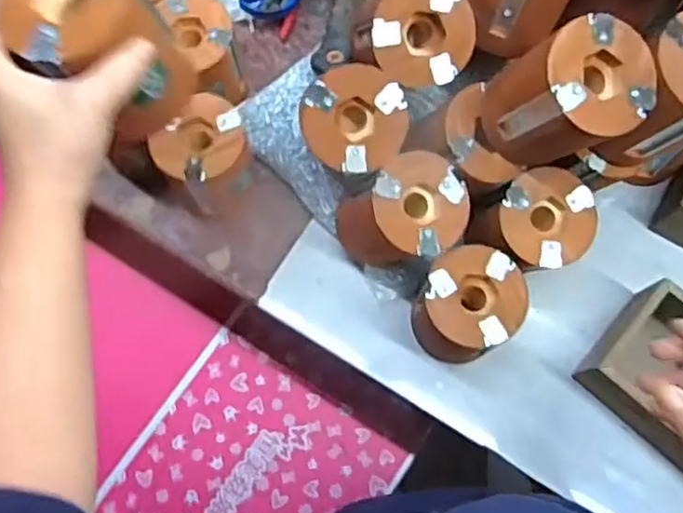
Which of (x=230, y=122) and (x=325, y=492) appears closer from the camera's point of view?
(x=230, y=122)

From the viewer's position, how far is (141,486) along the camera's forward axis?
807 mm

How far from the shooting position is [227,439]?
822 millimetres

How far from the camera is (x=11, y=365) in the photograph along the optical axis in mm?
327

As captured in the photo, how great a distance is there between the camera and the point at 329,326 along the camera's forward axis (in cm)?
61.4

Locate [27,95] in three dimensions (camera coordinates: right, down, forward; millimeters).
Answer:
(-163, -83, 355)

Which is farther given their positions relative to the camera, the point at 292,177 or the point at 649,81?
the point at 292,177

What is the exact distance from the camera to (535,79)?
43.6 cm

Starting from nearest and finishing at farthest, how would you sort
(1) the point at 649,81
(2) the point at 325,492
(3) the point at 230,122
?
(1) the point at 649,81 → (3) the point at 230,122 → (2) the point at 325,492

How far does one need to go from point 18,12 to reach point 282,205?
312 millimetres

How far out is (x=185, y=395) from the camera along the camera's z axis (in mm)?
835

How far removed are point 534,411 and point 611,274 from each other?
149 millimetres

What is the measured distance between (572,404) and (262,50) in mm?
453

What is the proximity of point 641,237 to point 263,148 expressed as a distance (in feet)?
1.190

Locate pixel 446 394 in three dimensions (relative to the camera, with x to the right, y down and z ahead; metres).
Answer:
(0.093, 0.122, 0.595)

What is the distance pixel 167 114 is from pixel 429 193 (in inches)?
7.90

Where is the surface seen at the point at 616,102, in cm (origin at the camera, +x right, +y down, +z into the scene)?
(18.0, -10.0, 43.7)

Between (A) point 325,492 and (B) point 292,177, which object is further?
(A) point 325,492

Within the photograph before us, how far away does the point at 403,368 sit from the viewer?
599 mm

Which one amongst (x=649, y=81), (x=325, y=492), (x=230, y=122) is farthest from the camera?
(x=325, y=492)

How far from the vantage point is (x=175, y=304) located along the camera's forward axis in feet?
2.806

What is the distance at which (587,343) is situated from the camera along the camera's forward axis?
59.2cm

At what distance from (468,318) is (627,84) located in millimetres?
197
